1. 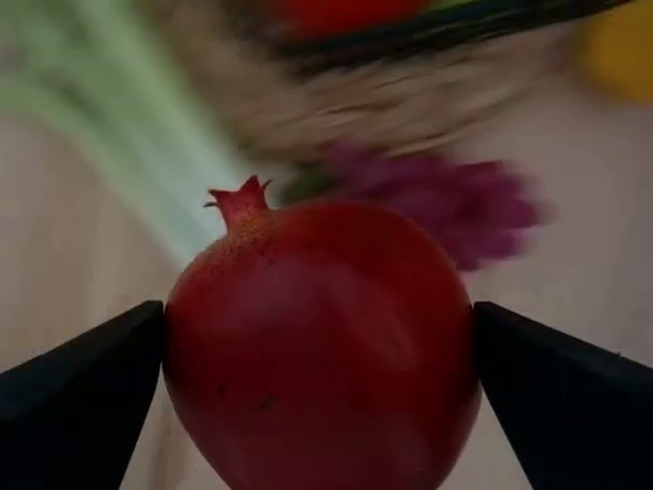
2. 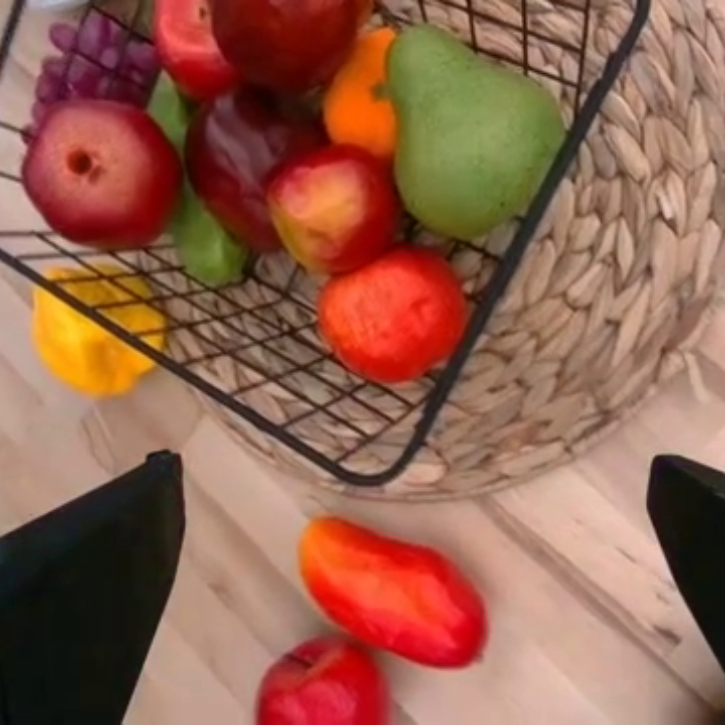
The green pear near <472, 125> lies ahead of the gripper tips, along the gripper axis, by 7.6 inches.
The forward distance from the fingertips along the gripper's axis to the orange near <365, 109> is 10.4 inches.
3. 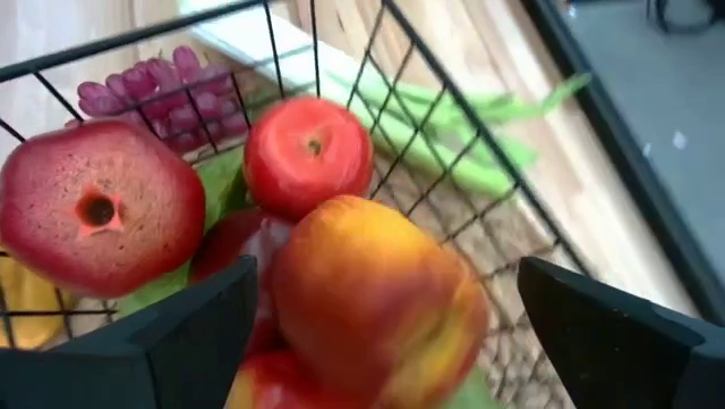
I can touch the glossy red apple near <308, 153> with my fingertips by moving 1.6 inches to the left, 0.4 inches up and 4.5 inches forward.
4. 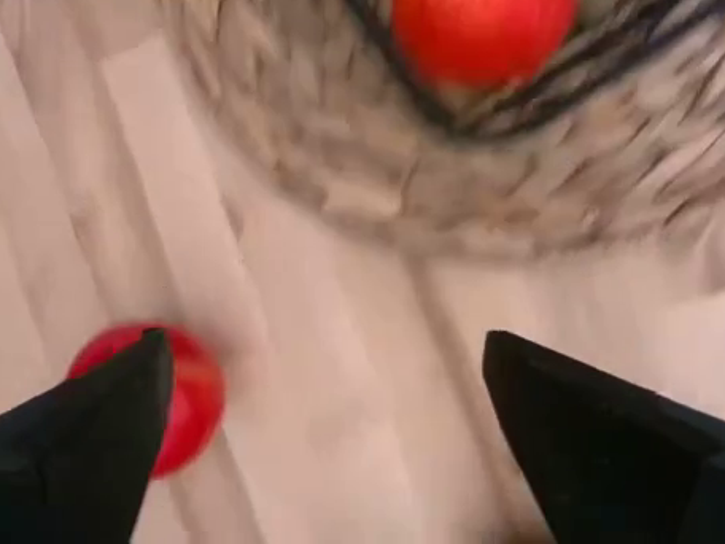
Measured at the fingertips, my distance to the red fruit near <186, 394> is 6.0 inches.
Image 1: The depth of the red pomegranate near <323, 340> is 3.2 inches.
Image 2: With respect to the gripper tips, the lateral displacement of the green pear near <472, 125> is 1.3 inches to the right.
